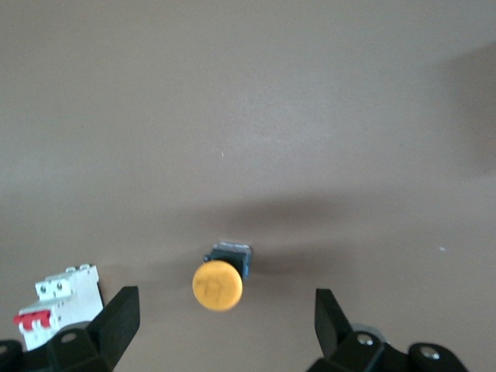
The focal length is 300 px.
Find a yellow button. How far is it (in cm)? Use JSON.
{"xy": [218, 284], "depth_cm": 23.1}
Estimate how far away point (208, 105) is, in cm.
29.6
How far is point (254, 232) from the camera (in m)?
0.300
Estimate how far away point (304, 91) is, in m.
0.285
